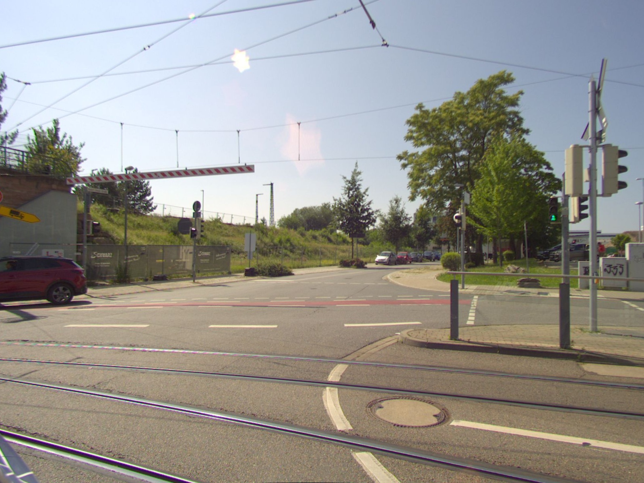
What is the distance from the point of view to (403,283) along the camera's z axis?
1865cm

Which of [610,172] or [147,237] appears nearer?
[610,172]

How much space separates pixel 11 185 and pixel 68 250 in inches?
168

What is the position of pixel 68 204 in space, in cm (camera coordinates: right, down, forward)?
(-1418, -203, 2208)

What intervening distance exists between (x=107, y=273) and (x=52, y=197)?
213 inches

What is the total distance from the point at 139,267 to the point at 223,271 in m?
6.83

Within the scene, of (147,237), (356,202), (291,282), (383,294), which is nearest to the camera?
(383,294)

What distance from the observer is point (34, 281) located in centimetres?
1233

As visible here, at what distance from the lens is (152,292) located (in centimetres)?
1794

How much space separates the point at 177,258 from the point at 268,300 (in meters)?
13.1

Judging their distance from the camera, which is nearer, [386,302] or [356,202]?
[386,302]

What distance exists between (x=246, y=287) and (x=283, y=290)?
10.2 ft

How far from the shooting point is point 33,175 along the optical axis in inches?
807

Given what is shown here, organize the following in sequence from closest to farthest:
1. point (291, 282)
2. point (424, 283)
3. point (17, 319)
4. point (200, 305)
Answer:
point (17, 319) < point (200, 305) < point (424, 283) < point (291, 282)

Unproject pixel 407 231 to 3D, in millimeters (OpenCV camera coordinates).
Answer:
(11224, -1319, 53364)

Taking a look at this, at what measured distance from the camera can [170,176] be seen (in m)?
13.8

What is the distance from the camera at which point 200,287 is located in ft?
64.6

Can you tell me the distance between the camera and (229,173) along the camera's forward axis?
1360 centimetres

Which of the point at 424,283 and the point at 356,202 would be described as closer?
the point at 424,283

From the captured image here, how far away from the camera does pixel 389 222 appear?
53101 mm

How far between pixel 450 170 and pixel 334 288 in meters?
18.2

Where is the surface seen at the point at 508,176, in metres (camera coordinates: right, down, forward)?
(11.43, -3.87, 25.03)

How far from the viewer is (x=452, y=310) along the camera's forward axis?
9931 millimetres
